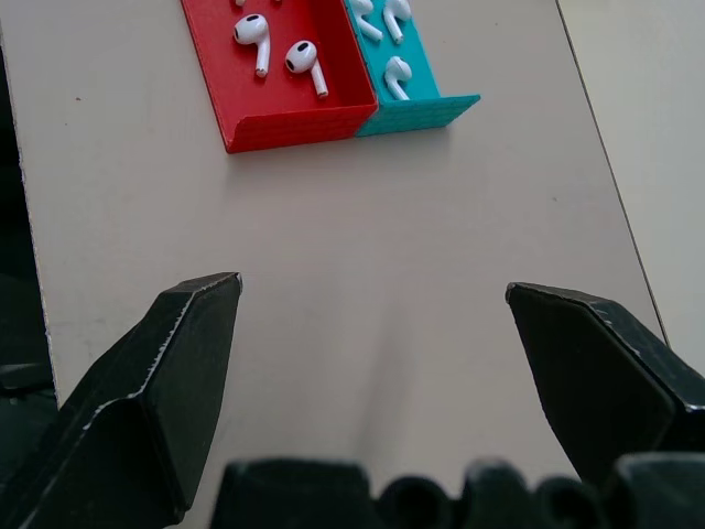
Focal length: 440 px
| camera depth of the surface at (214, 279) | 9.6 cm |
| distance from camera to the surface at (550, 319) | 8.4 cm |
| depth at the surface at (44, 294) | 16.6 cm |
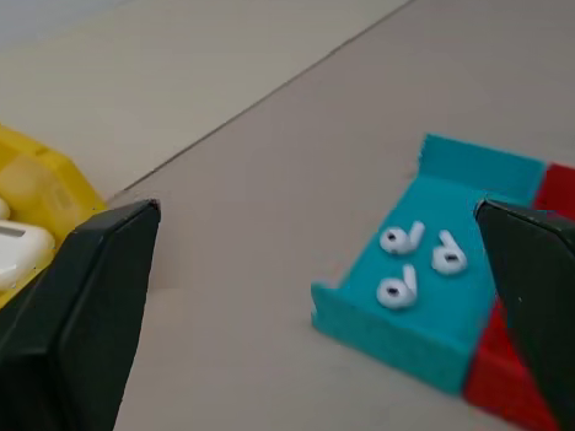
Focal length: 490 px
| camera depth of the surface at (360, 372) | 21.4 cm |
| distance from camera to the surface at (391, 73) | 43.3 cm |
| depth at the surface at (98, 231) | 7.7 cm |
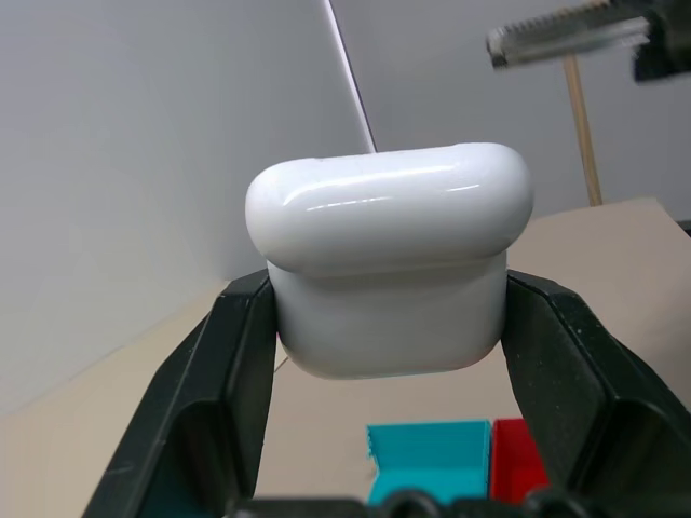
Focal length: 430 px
| camera depth of the surface at (260, 200) | 7.4 cm |
| distance from camera to the surface at (486, 164) | 7.2 cm |
| depth at the surface at (327, 207) | 7.2 cm |
